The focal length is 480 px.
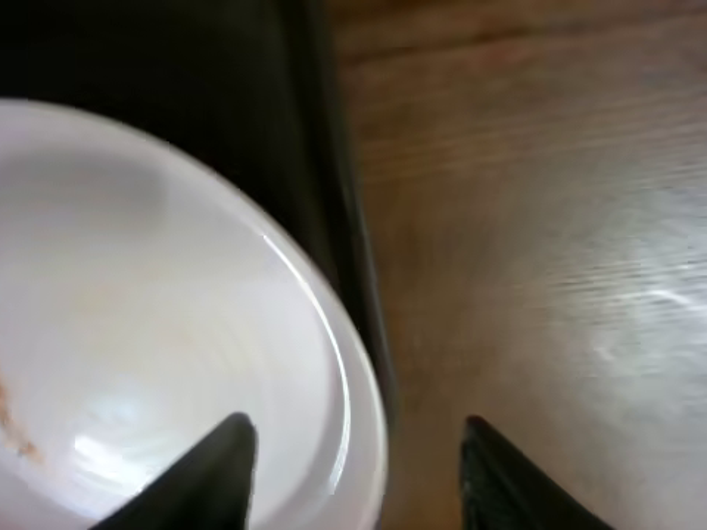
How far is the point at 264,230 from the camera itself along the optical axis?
14.2 centimetres

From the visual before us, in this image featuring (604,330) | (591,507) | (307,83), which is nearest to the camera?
(307,83)

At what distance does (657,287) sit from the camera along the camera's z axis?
0.468ft

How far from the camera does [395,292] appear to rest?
15.4cm

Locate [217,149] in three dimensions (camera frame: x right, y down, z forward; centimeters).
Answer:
(-4.0, -3.4, 13.9)

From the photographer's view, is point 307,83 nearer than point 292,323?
Yes

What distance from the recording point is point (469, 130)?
13.0 cm

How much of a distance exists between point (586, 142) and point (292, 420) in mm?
131

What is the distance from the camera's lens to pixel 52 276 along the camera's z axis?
162 millimetres

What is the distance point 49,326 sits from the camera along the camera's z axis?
17.2cm

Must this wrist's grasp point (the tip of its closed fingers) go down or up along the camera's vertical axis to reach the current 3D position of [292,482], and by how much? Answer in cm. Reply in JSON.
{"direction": "down", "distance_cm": 4.8}

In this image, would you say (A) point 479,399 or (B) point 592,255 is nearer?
(B) point 592,255

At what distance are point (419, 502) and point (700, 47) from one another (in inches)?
7.14

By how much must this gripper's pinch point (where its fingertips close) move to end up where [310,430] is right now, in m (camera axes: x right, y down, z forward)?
(-0.015, 0.025, 0.077)

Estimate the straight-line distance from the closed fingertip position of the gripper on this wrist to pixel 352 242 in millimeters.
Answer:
67

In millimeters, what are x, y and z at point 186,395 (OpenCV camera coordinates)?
(-61, 48, 176)

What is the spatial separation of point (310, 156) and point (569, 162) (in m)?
0.072

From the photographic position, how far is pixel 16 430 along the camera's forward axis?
196mm

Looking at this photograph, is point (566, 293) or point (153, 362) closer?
point (566, 293)

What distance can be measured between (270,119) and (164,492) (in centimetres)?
10.0

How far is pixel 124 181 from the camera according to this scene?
0.466 ft

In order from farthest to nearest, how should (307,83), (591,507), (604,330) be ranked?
(591,507), (604,330), (307,83)

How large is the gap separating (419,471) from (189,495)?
0.473 ft

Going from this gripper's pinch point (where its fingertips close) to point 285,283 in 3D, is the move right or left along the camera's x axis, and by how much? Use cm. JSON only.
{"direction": "left", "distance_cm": 2.1}

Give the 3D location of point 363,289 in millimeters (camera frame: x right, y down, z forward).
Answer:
(3, 8, 154)

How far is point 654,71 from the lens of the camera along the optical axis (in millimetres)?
118

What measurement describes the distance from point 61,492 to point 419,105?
0.705 feet
